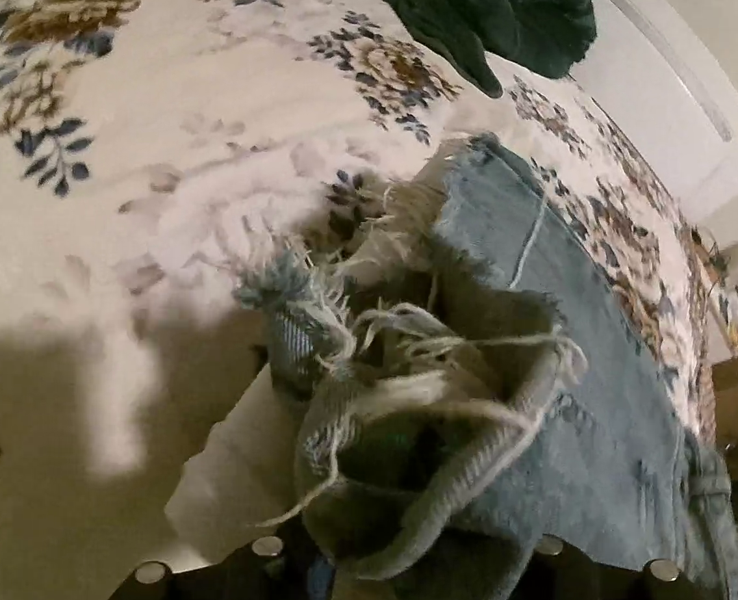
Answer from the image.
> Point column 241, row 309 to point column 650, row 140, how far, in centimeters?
They're about 139.8 cm apart.
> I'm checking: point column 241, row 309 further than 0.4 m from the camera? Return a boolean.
False
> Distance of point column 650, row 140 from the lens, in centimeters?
Roughly 101.6 cm from the viewpoint.
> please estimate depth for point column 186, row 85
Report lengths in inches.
Around 10.5 in.
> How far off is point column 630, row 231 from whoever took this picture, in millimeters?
611 mm from the camera.
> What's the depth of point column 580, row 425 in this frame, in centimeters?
Its depth is about 16.5 cm.
